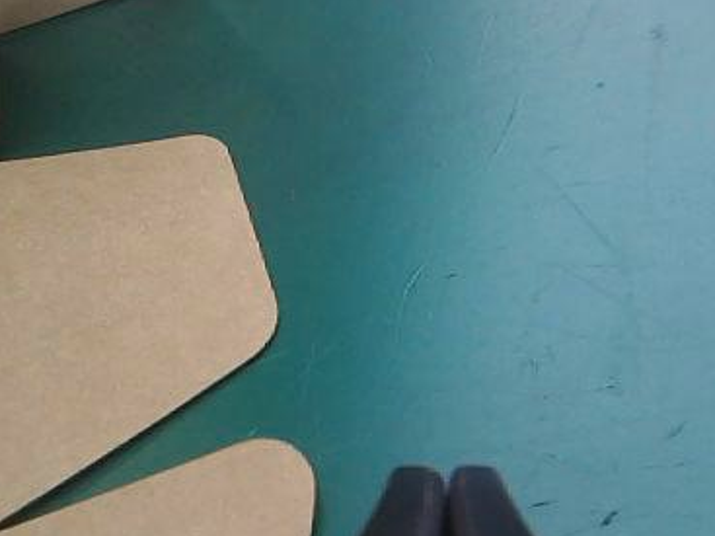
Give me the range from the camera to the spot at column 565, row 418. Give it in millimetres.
282 mm

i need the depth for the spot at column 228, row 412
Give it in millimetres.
312 mm

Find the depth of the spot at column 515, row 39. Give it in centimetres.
40.4 cm

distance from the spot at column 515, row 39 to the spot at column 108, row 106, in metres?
0.180 m

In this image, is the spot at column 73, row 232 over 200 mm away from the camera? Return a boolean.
True

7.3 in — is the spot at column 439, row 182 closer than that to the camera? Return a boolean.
False

